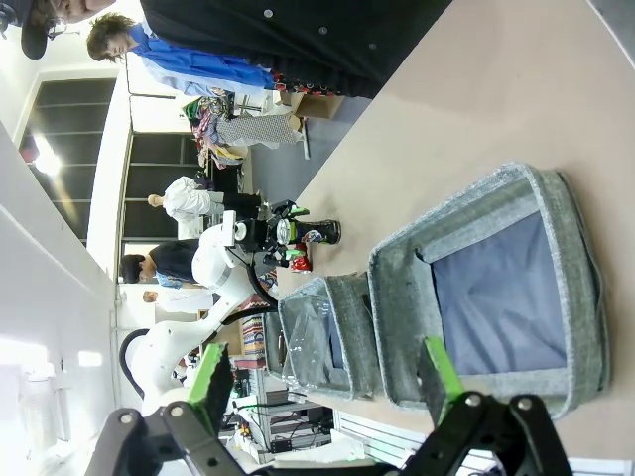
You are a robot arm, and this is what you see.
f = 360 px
**Where along the depth axis is point <618, 239>, counting from the camera?**
Seen from the camera, point <618, 239> lies at a depth of 236 mm.

**What's the distance from my viewpoint to the Can basket at <397, 298>?**
In this image, the depth of the Can basket at <397, 298> is roughly 497 mm.

**depth from camera for point <135, 239>**
Along the camera's viewing axis, point <135, 239> is 5866 mm out.

**Estimate how far from the lens point <432, 328> is.**
Point <432, 328> has a depth from the camera of 479 mm.

**Which one is less deep in the scene, point <386, 416> or point <140, 100>?**
When point <386, 416> and point <140, 100> are compared by distance to the camera, the closer is point <386, 416>.

**In three-dimensional space, how far apart are the Can basket at <397, 298> and point <369, 321>?**
Measured point to point, the Can basket at <397, 298> and point <369, 321> are 100 mm apart.

